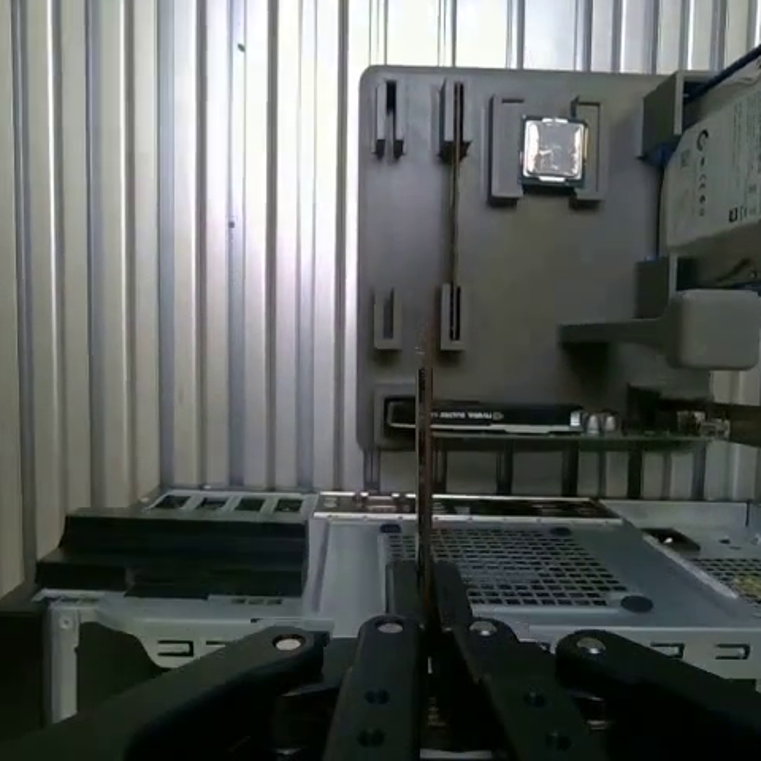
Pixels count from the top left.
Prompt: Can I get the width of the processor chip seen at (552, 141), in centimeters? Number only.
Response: 3.3

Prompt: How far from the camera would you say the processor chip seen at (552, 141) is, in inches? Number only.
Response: 13.3

